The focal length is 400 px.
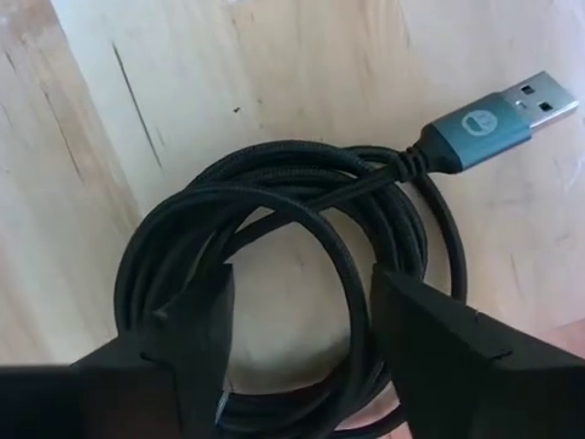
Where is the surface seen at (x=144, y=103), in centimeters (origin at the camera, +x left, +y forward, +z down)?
(4.2, 10.9, -3.3)

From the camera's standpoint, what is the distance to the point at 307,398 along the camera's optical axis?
0.373 feet

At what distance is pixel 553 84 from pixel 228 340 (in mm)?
108

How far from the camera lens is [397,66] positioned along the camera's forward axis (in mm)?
109

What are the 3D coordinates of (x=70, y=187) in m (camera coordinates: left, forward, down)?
(0.064, 0.111, -0.009)

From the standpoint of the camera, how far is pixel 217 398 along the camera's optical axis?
0.279 feet

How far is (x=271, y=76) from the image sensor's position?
0.109m

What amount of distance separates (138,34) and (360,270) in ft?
0.297

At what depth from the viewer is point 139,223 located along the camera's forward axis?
0.371 feet

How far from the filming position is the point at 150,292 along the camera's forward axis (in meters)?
0.105

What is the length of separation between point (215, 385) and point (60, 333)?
0.064 metres

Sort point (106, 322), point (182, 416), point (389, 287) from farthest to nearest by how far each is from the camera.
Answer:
point (106, 322) → point (389, 287) → point (182, 416)

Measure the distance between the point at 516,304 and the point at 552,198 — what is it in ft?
0.106

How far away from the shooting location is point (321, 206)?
0.101 m

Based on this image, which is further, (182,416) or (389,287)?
(389,287)

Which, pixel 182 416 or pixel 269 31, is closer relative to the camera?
pixel 182 416

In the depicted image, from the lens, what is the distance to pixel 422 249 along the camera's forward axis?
10.9cm

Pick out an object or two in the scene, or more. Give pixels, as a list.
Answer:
- cable (287, 244)
